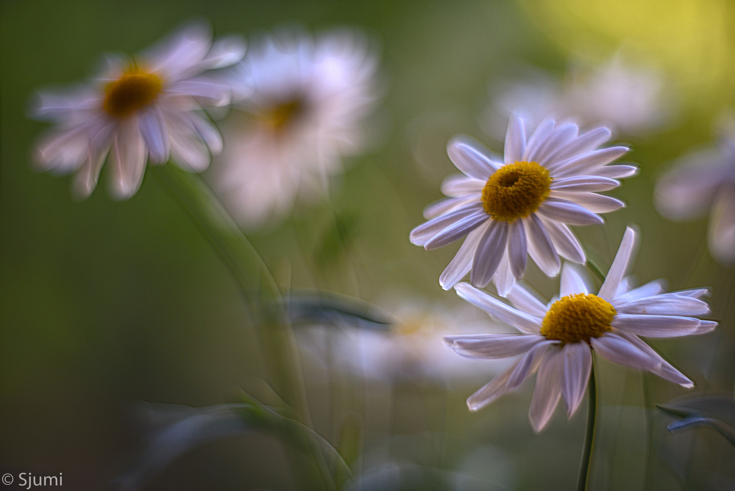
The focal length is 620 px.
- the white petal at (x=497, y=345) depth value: 10.2 cm
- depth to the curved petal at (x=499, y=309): 10.6 cm
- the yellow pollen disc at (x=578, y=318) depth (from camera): 10.3 cm
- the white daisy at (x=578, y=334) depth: 10.2 cm
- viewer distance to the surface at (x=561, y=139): 11.5 cm
